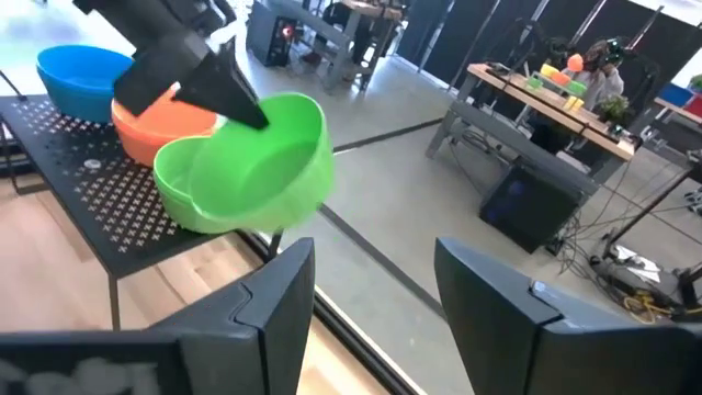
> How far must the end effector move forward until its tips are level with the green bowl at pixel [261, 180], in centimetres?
20.4
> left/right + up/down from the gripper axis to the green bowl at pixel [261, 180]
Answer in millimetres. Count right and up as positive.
(-89, -43)
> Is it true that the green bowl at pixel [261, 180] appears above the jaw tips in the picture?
yes
